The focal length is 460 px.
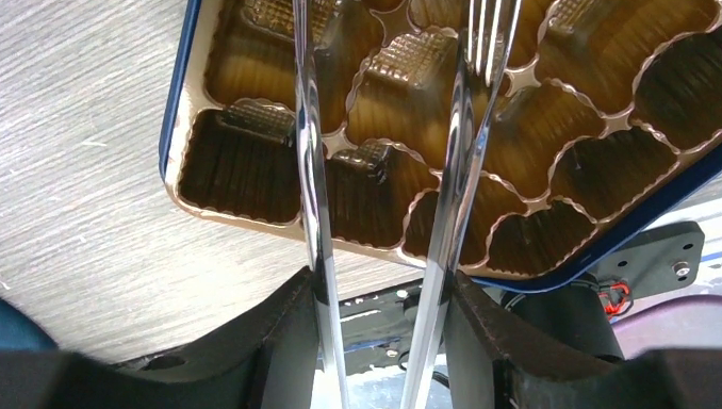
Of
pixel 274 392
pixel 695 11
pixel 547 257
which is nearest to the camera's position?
pixel 274 392

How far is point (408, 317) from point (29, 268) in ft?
0.806

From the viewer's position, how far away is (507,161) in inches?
7.22

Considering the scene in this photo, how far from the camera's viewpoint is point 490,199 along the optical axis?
0.192 m

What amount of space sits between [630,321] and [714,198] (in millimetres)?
135

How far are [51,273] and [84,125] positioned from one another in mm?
130

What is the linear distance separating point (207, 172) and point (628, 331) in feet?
1.167

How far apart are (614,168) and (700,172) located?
0.033 meters

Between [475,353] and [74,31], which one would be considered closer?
[475,353]

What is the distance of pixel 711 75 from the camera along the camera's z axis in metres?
0.159

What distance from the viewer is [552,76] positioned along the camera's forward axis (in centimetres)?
14.9

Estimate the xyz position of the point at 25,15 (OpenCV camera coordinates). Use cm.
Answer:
(-12.3, -6.9, 17.7)

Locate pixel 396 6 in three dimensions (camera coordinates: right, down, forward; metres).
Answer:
(0.010, -0.052, 0.122)

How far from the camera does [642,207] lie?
18.5cm

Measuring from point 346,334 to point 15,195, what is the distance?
230 millimetres

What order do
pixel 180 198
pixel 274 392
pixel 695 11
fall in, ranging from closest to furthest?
pixel 274 392 < pixel 695 11 < pixel 180 198

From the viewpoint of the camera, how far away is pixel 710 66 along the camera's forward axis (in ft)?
0.523

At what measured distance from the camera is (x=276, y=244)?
0.278 meters

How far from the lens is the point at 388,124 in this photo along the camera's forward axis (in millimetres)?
170

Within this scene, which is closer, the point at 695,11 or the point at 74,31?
the point at 695,11

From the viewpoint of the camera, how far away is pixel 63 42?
0.185 m

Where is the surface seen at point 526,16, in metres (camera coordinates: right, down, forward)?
(0.048, -0.055, 0.132)

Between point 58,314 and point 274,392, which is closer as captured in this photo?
point 274,392
